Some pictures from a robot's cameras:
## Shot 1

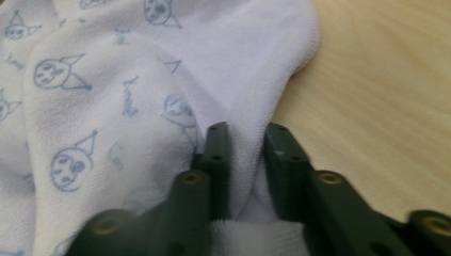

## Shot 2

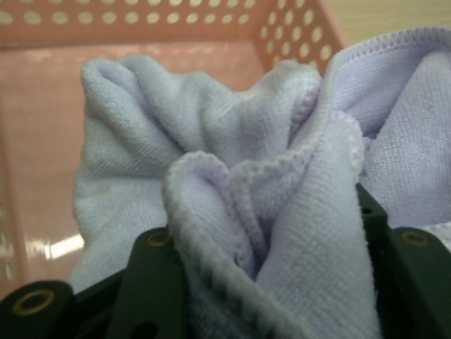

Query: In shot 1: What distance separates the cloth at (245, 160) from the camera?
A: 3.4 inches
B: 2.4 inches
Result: A
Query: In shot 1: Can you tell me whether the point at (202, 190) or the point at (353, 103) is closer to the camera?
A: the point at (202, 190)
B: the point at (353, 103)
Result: A
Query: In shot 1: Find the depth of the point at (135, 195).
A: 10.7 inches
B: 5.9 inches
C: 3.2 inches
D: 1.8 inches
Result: C
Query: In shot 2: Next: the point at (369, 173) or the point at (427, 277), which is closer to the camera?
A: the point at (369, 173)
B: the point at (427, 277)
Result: B
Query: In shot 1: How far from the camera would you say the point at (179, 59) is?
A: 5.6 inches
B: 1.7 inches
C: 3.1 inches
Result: A
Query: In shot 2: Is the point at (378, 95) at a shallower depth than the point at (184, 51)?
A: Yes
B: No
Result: A
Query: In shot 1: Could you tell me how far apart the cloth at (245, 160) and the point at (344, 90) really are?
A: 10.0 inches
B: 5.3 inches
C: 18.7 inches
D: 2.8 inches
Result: D
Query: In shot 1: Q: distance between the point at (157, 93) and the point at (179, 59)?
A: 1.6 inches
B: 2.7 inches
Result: A
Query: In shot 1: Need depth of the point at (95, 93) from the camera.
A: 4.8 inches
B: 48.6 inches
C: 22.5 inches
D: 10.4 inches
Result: A
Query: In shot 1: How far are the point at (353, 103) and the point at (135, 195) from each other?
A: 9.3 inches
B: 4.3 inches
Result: B
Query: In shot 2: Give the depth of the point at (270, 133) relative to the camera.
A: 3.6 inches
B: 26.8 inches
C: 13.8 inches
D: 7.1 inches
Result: A
